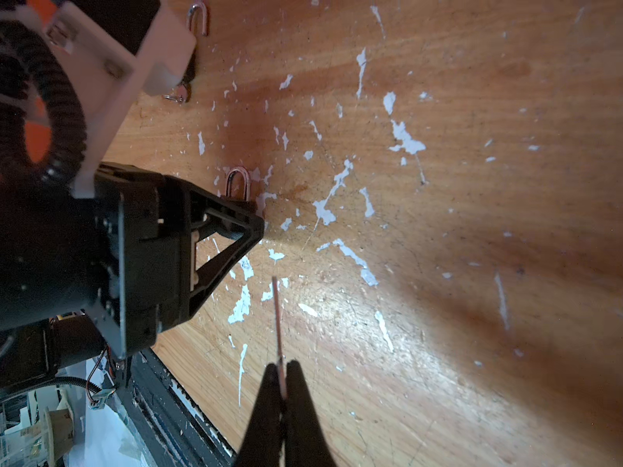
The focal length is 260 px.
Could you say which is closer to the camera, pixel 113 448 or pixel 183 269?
pixel 183 269

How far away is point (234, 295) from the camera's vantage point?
0.208m

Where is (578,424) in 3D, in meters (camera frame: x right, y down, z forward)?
(0.091, 0.062, 0.103)

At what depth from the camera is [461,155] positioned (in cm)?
11.8

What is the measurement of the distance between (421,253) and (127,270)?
0.124 meters

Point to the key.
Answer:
[277,315]

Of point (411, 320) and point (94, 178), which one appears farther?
point (411, 320)

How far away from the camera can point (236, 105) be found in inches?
7.73

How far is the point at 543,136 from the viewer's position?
10.4 centimetres

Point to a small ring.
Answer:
[177, 96]

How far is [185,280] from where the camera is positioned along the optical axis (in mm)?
115

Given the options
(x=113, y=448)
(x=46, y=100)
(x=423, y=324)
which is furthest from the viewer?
(x=113, y=448)

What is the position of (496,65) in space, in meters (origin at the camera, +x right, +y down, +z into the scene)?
(0.072, -0.062, 0.110)

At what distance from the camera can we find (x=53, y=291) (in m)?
0.090

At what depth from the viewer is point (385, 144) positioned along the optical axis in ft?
0.444

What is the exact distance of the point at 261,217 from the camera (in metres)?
0.186

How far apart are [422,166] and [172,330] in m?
0.278

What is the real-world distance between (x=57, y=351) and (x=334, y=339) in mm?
398

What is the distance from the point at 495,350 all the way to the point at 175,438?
1.068 ft
